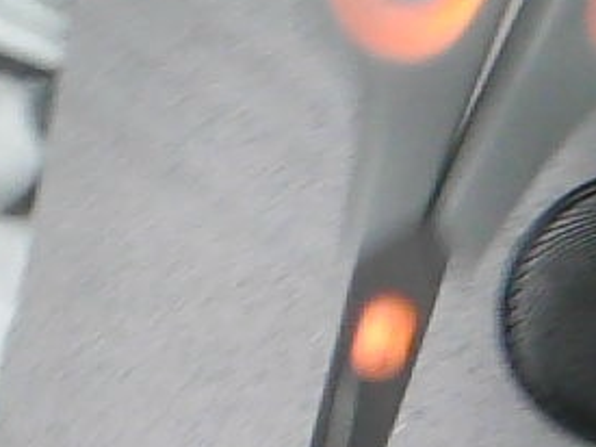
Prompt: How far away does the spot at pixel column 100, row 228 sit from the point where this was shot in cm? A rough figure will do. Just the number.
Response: 61

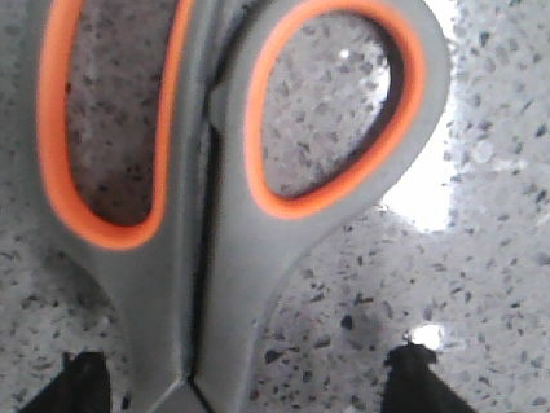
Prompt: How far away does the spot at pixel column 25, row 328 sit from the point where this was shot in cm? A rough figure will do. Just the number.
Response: 14

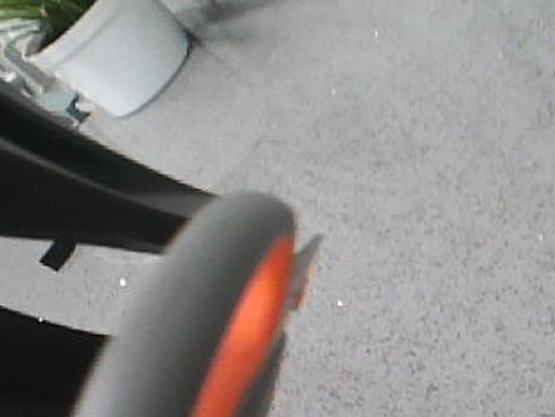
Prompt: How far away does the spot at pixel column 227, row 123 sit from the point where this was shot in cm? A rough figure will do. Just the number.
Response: 91

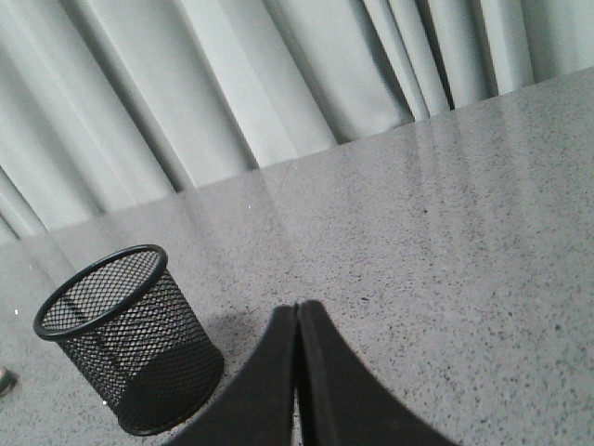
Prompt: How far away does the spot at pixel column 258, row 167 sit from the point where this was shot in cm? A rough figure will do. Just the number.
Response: 73

